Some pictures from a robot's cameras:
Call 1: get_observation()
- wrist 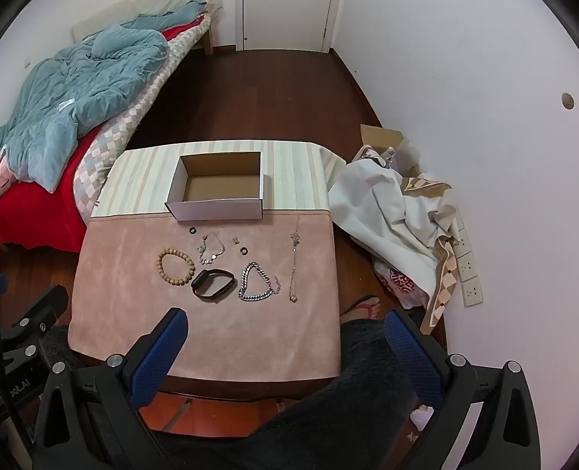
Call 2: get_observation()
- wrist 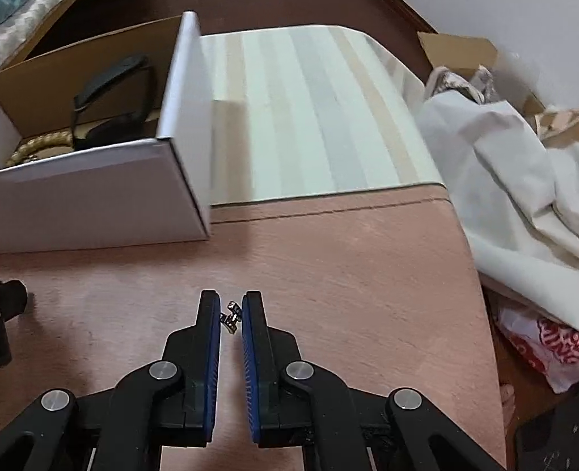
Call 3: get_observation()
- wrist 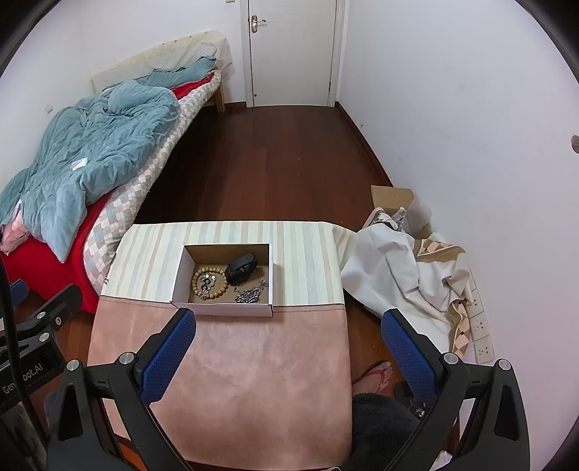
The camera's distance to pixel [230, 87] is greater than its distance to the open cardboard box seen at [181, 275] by 140.2 centimetres.
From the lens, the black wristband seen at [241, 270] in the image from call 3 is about 42.4 centimetres away.
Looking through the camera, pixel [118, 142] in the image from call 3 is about 62.5 centimetres away.
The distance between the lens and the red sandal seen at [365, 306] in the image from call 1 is 79.3 centimetres.
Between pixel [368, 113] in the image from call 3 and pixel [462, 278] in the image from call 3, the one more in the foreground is pixel [462, 278] in the image from call 3.
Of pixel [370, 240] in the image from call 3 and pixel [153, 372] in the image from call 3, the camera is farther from pixel [370, 240] in the image from call 3.
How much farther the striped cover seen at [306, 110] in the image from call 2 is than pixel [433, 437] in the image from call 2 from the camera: 16.6 centimetres.
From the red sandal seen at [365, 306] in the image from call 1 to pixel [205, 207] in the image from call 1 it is 65.3 centimetres.
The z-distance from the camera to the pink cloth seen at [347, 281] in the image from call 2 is 16.3 centimetres.
